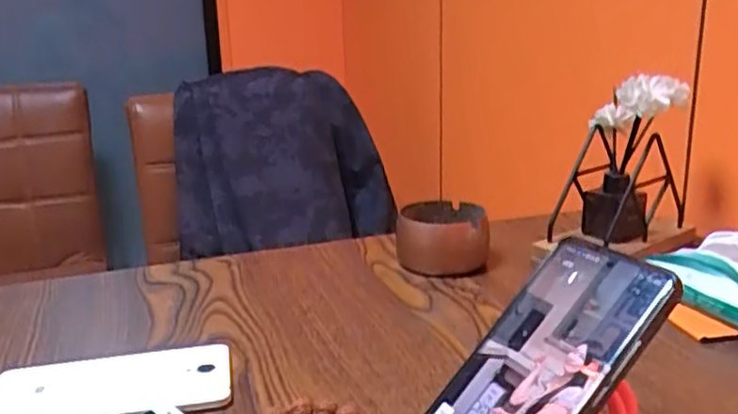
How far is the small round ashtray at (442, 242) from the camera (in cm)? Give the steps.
Edges: (396, 237), (489, 237)
True span ≈ 9.0 cm
Span in pixels = 489 − 396 = 93 px
Focal length ≈ 690 px
Depth = focal length × true span ÷ span in pixels = 690 × 9.0 ÷ 93 = 66.8 cm
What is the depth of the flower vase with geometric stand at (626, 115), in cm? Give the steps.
Edges: (628, 77), (628, 242)
True span ≈ 15.5 cm
Span in pixels = 242 − 77 = 165 px
Depth = focal length × true span ÷ span in pixels = 690 × 15.5 ÷ 165 = 64.8 cm
